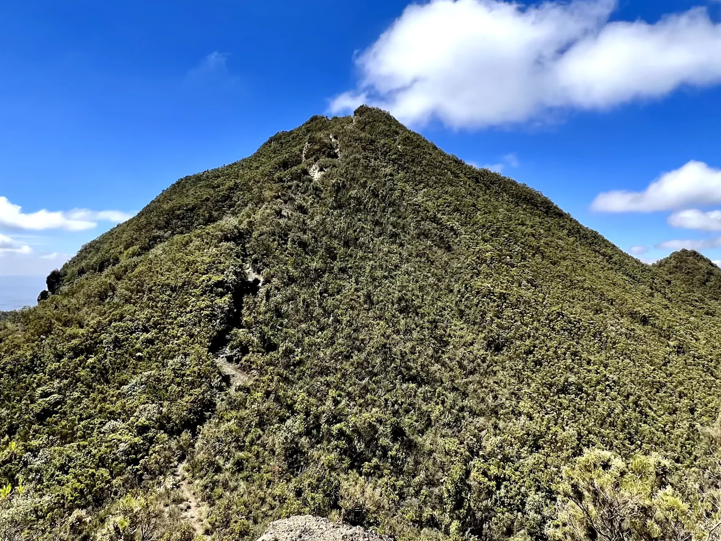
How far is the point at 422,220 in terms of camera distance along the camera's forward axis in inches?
1378

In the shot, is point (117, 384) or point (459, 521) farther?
point (117, 384)

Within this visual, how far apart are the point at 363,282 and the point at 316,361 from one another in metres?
7.66

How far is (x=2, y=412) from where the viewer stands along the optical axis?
57.9ft

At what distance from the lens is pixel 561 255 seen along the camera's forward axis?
1373 inches

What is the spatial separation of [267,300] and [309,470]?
11306 mm

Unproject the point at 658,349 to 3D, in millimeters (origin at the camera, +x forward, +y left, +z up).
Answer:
(26449, -18620, -4845)

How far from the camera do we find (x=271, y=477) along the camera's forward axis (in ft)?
57.3

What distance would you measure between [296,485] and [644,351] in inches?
862

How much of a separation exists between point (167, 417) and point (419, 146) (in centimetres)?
3390

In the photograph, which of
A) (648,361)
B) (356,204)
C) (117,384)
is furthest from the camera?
(356,204)

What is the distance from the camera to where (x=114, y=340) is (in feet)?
72.8

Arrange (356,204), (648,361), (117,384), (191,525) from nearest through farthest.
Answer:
(191,525), (117,384), (648,361), (356,204)

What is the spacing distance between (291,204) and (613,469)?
28.6 metres

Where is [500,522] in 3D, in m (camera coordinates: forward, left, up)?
(16.73, -5.45, -9.63)

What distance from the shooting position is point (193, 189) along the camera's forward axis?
39869 millimetres

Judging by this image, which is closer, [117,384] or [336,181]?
[117,384]

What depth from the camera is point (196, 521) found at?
1551 cm

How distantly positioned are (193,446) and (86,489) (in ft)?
12.3

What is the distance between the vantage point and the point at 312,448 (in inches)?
758

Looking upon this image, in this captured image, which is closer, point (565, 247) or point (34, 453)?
point (34, 453)

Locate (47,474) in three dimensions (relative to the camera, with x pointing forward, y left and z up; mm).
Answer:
(16156, 11125, -7235)

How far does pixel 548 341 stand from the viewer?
25.6 metres
